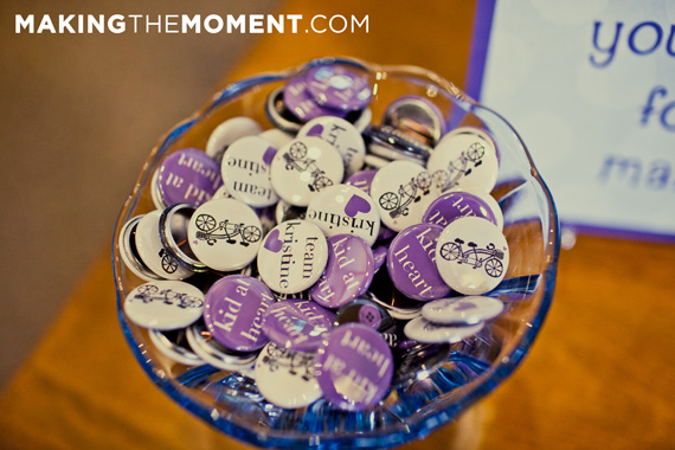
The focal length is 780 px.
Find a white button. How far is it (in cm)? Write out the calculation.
Pixel: (165, 304)
Edge pixels: (124, 307), (203, 302)
Size in pixels = sqrt((203 - 124)^2 + (307 - 302)^2) = 79 px
Actual size: about 2.5 cm
Depth = focal length * actual size / size in pixels = 780 * 2.5 / 79 = 24.7 cm
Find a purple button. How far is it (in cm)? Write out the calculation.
Pixel: (354, 367)
Edge pixels: (353, 410), (354, 323)
Size in pixels = sqrt((354 - 353)^2 + (410 - 323)^2) = 87 px
Actual size: about 2.5 cm
Depth = focal length * actual size / size in pixels = 780 * 2.5 / 87 = 22.4 cm
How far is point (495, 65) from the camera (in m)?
0.336
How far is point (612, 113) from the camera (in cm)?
33.0
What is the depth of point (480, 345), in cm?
24.2
